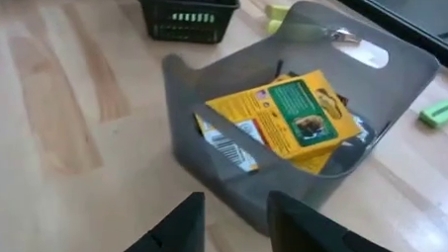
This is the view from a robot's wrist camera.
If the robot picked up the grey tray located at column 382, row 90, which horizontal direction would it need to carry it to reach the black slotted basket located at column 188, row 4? left
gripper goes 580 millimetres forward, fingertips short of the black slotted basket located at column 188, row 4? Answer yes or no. No
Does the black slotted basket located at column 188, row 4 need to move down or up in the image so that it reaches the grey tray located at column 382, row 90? down
